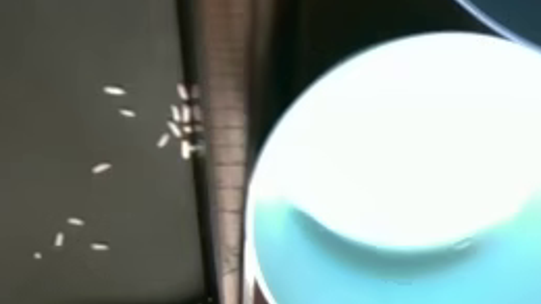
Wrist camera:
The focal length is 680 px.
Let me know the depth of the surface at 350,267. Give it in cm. The surface at 350,267 sits about 25.5 cm away.
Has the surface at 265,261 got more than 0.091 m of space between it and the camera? yes
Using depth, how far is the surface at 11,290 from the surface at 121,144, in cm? 7.3 cm
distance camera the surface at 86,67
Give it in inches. Looks like 9.3 in.
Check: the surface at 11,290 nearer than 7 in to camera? no
